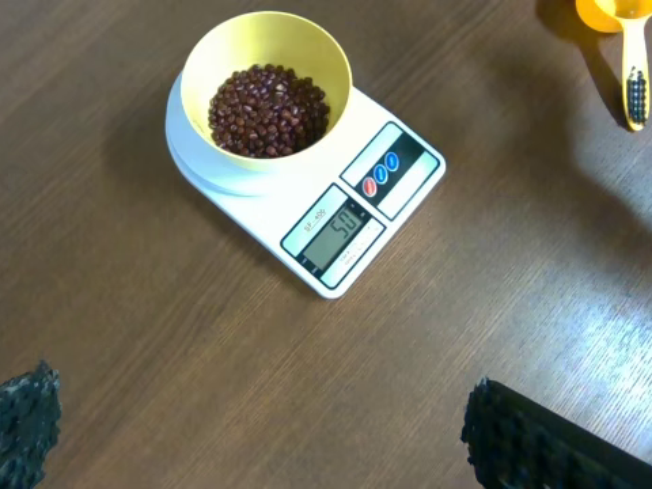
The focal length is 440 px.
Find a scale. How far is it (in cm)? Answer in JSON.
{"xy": [241, 211], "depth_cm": 34.8}
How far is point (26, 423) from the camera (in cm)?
8.3
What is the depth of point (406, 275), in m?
0.353
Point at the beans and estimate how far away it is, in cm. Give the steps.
Location: (269, 110)
Opposite edges: (211, 110), (329, 110)
Size in pixels = 329 - 211 = 118 px
Actual size ≈ 9.2 cm
Distance from the camera = focal length × actual size / size in pixels = 440 × 9.2 / 118 = 34.3 cm
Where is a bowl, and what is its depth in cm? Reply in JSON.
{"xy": [268, 33], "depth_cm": 33.3}
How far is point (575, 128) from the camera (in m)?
0.380
